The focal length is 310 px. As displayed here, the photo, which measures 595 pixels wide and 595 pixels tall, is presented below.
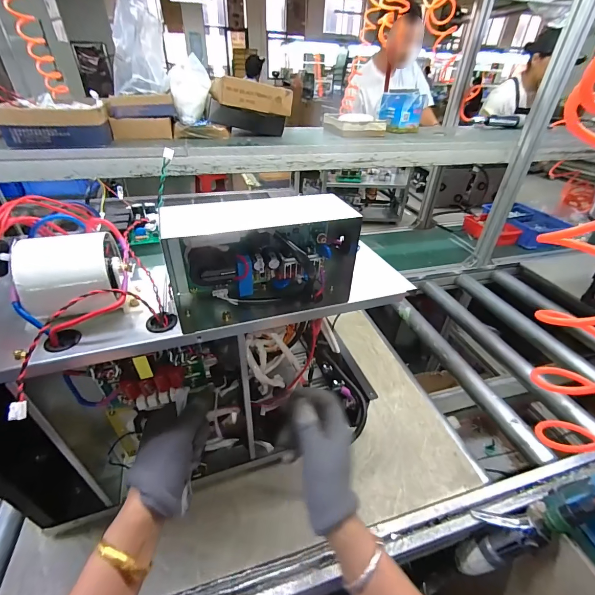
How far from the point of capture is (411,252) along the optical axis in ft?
3.884

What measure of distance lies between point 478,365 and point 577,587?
2.589 ft

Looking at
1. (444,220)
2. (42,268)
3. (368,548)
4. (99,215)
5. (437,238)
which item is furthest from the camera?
(444,220)

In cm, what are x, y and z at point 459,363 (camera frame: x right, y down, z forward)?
(39.8, 16.1, 76.1)

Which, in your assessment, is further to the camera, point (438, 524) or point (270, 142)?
point (270, 142)

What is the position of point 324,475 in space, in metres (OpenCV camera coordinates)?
(0.030, 0.194, 0.339)

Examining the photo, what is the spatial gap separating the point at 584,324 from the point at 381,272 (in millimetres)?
229

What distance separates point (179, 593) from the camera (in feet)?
1.316

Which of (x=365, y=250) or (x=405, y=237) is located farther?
(x=405, y=237)

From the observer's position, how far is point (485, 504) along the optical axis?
49.9cm

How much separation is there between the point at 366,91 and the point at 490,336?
1.570 metres

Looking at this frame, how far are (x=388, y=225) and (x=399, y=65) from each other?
1.011 m

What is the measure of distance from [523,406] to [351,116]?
104.6 centimetres

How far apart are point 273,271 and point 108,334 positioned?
187 mm

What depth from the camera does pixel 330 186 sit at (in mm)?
1334

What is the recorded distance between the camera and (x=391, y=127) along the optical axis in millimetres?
955

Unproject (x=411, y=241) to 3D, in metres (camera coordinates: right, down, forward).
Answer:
(0.466, -0.228, 1.266)

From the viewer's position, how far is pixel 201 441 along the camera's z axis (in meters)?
0.375

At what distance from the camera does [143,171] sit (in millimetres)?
687

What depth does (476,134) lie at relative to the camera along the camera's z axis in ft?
3.690

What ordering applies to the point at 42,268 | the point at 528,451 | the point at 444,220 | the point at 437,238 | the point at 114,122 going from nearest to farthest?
the point at 42,268 → the point at 528,451 → the point at 114,122 → the point at 437,238 → the point at 444,220

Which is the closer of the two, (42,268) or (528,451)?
(42,268)

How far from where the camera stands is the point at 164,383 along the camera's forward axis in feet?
1.194
